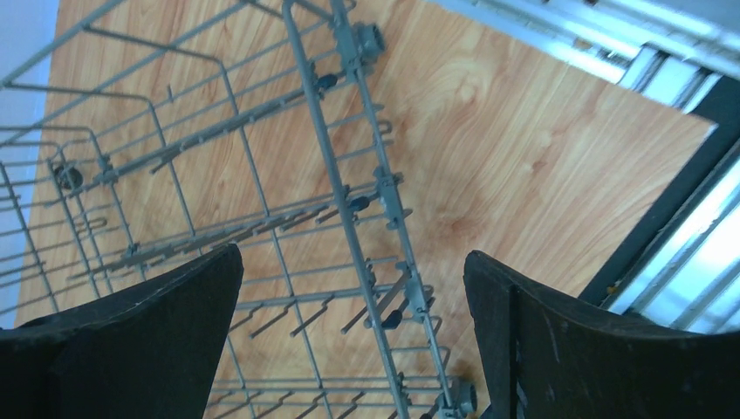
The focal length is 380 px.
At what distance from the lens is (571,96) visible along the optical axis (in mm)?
287

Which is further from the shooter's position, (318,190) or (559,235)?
(318,190)

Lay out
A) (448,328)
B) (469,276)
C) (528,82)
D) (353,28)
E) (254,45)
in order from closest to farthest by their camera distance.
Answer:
(469,276) < (528,82) < (353,28) < (448,328) < (254,45)

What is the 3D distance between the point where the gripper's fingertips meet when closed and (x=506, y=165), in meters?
0.212

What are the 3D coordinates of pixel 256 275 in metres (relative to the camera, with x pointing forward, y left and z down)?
(0.441, 0.129, 0.080)

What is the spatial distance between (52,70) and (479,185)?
1.968 feet

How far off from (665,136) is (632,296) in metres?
0.125

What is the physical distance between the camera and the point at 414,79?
1.087 ft

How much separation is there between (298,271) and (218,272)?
29.6cm

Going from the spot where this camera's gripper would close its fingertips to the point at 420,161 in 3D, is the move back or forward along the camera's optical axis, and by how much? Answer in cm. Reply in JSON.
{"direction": "forward", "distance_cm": 19.2}

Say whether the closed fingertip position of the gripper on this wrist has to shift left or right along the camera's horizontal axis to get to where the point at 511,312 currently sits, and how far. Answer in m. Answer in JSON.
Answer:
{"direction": "right", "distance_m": 0.044}

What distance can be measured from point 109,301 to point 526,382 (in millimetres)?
102

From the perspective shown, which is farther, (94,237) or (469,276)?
(94,237)

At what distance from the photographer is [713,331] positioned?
10.90 inches

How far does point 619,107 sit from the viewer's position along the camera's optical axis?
0.907ft

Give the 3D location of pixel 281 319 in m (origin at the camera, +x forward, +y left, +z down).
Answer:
(0.439, 0.100, 0.131)

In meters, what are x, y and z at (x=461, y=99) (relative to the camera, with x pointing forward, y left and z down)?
(0.319, -0.081, -0.092)

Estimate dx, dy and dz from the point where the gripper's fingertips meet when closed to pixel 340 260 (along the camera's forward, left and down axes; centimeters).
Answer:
(24.3, 2.1, 3.8)

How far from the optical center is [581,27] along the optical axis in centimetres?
28.8

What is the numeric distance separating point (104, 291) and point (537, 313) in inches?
25.87

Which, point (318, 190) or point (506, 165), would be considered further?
point (318, 190)

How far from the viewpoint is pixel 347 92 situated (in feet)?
1.172

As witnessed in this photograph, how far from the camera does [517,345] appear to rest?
9.4cm

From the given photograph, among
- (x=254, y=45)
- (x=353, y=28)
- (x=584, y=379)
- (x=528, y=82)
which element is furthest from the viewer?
(x=254, y=45)

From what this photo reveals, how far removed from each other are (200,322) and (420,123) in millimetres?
267

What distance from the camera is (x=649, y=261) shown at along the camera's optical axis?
288mm

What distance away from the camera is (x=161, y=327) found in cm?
9.2
